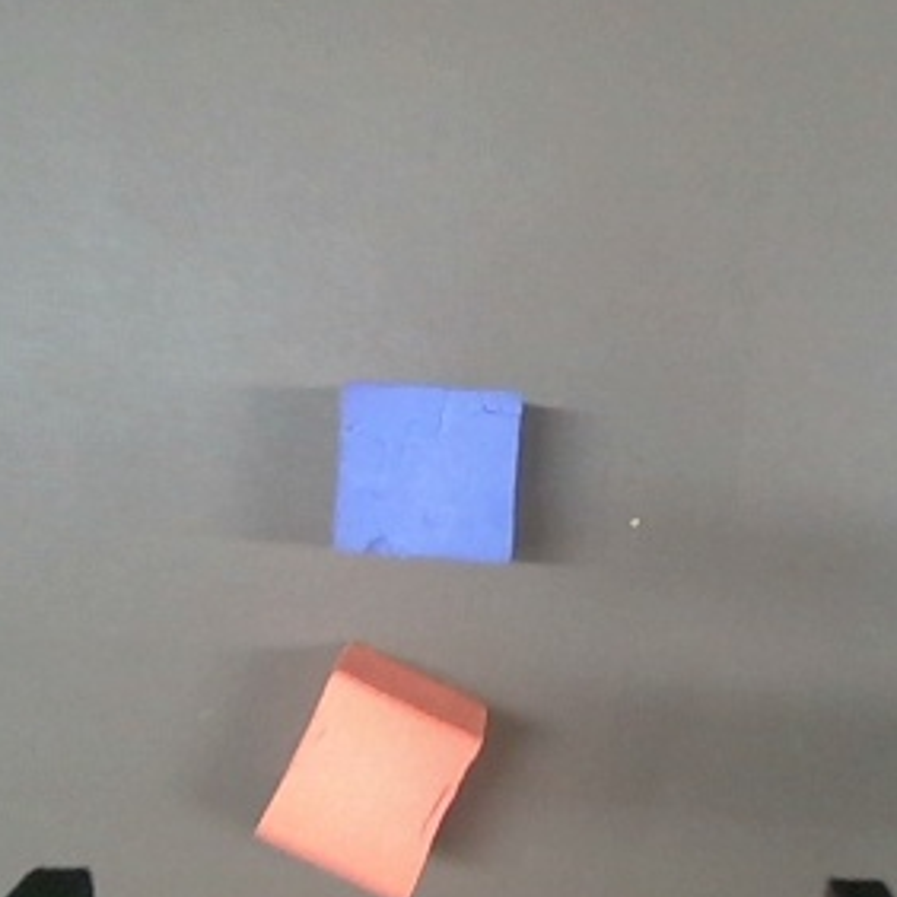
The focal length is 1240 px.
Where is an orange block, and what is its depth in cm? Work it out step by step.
Position in the image: (389, 745)
Edges: (304, 738), (447, 806)
Apparent size = sqrt((447 - 304)**2 + (806 - 738)**2) = 158 px
Real size ~ 5.6 cm
Distance from the camera = focal length * real size / apparent size = 1240 * 5.6 / 158 = 43.9 cm
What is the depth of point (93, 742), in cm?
47.8
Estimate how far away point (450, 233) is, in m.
0.475
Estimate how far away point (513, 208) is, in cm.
47.5
